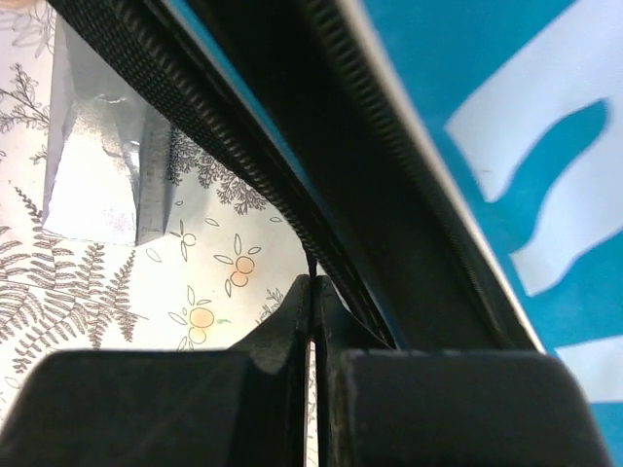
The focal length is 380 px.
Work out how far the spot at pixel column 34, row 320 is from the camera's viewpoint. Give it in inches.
Roughly 7.9 inches

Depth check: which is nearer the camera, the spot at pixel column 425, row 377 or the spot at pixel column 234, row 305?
The spot at pixel column 425, row 377

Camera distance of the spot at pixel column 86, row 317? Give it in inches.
Roughly 7.9 inches

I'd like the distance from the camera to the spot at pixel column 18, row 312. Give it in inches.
Roughly 7.9 inches

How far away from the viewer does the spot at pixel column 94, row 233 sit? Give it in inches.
Roughly 5.9 inches

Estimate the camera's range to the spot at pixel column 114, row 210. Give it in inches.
Roughly 5.9 inches

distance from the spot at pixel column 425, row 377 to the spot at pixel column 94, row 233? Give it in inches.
Roughly 6.1 inches

